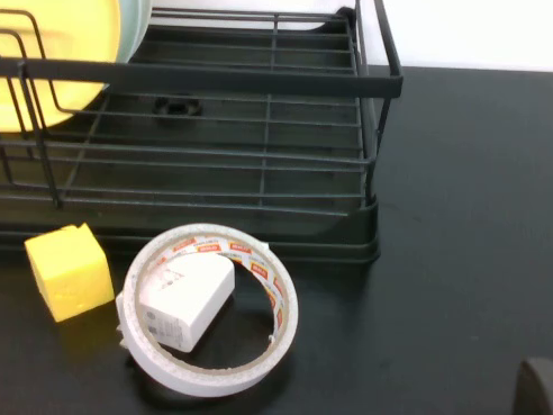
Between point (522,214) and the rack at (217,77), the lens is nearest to the rack at (217,77).
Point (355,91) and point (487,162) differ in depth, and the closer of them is point (355,91).
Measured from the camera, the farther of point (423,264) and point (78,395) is point (423,264).
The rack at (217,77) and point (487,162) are 10.6 inches apart.
